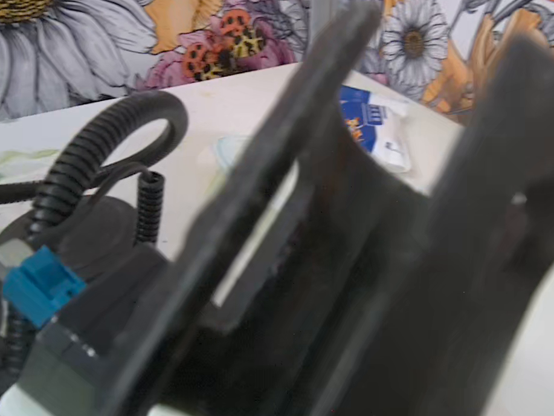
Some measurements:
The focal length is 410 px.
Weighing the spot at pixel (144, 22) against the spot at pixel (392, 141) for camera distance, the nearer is the spot at pixel (392, 141).
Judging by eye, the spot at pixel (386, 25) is 0.63m from the camera.
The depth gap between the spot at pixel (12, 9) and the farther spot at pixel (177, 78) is 0.14m.
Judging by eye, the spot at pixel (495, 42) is 0.49m from the camera.
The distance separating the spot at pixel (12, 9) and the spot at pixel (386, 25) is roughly 0.49m.
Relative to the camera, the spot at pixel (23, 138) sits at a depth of 0.47m.
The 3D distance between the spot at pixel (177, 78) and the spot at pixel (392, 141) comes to 0.38m.
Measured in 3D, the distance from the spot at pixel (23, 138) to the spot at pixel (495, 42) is 0.56m.
